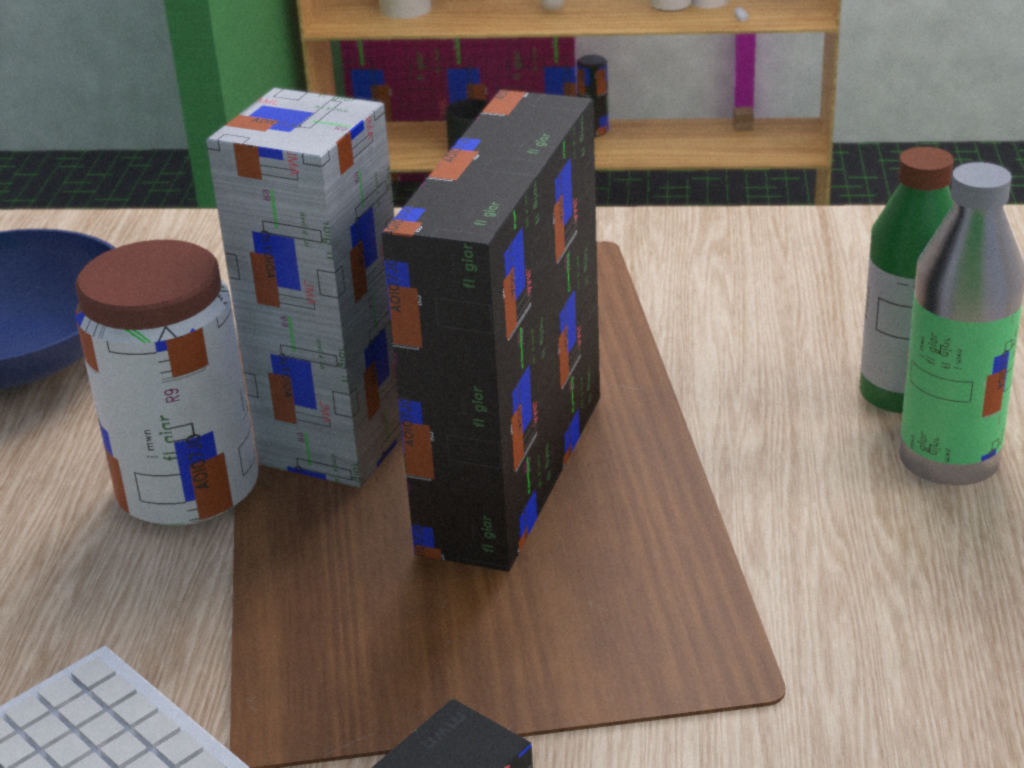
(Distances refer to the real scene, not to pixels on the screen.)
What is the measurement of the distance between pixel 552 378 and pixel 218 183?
0.21 meters

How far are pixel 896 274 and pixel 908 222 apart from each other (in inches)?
1.26

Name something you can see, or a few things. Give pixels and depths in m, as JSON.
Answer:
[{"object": "jar", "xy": [166, 380], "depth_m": 0.910}, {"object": "box", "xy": [311, 279], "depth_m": 0.921}]

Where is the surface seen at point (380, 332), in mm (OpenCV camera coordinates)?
(-76, -30, 977)

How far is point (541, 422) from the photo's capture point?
0.94 metres

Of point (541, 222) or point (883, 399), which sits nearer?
point (541, 222)

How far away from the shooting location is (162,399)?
0.92 m

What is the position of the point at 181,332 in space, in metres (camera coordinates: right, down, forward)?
(-0.176, -0.027, 0.900)

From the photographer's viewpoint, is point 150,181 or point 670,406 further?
point 150,181

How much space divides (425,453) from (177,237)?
45.7 centimetres

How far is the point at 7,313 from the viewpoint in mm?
1179

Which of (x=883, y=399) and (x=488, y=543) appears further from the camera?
(x=883, y=399)

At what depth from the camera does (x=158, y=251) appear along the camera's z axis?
0.94 meters

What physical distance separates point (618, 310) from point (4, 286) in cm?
43.3

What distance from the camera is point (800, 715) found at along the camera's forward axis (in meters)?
0.82

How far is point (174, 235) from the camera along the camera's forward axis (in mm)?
1276

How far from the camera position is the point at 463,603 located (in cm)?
90.1

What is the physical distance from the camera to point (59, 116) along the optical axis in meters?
3.51
